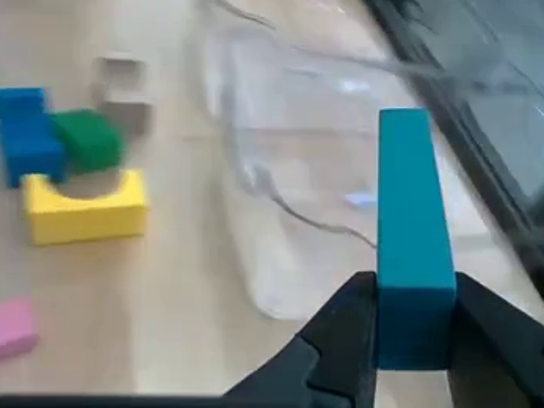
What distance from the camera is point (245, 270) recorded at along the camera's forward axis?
0.334 m

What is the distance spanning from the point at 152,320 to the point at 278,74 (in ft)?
0.905

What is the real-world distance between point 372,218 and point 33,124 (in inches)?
9.27

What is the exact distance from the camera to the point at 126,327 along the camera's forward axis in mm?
294

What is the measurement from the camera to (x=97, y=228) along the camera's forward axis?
0.320m

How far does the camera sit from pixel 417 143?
0.128 m

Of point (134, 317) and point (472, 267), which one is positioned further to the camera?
point (472, 267)

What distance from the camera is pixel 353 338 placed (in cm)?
7.4

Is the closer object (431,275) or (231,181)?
(431,275)

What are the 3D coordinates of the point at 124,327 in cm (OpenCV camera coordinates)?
(-7.8, 6.7, 29.4)

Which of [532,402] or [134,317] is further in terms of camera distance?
[134,317]

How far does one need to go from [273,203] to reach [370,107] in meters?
0.171

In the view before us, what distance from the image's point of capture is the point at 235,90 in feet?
1.498

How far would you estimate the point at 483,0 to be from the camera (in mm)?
2938

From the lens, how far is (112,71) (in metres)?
0.398

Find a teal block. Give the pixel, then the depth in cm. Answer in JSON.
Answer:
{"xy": [408, 217], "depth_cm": 10.5}

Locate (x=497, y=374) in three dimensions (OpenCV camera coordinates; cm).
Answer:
(3.1, 2.4, 6.6)

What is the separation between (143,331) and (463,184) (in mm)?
297
